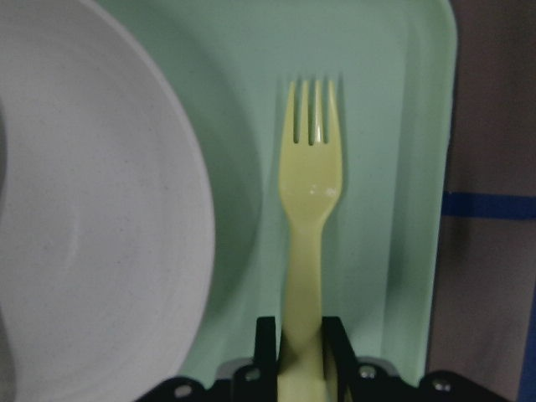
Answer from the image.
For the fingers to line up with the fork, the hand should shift 5 mm to the right.
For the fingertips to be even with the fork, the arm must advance 6 mm.
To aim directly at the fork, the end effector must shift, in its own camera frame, up.
